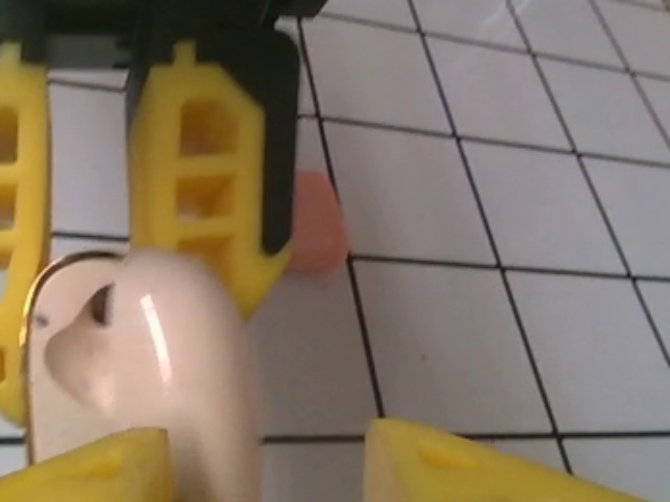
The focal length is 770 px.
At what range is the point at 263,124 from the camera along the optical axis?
0.417 feet

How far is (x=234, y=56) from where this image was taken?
0.123 meters

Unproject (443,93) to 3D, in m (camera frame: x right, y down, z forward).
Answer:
(0.075, -0.110, 0.534)

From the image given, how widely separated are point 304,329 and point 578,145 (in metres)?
0.284

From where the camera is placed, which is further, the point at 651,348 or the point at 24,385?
the point at 651,348

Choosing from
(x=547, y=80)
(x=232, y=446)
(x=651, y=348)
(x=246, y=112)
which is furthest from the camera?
(x=547, y=80)

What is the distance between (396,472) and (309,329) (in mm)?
310

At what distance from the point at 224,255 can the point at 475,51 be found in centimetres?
48.6

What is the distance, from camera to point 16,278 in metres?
0.120

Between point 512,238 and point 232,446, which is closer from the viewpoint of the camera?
point 232,446

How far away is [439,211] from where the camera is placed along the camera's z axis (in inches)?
18.50

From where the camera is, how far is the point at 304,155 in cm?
44.9

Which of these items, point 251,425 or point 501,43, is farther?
point 501,43

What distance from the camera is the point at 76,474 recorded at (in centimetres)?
7.8

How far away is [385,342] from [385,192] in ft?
0.330

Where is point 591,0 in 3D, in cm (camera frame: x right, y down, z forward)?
(22.9, -22.5, 69.3)

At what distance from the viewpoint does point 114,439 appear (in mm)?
85

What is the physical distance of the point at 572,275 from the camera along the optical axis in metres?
0.487

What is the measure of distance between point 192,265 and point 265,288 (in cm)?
2.9

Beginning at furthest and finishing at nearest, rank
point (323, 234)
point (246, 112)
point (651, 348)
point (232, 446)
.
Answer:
point (651, 348), point (323, 234), point (246, 112), point (232, 446)

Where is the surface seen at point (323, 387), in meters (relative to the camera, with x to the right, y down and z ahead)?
(-0.006, 0.065, 0.374)

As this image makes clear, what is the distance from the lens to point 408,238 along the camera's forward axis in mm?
448
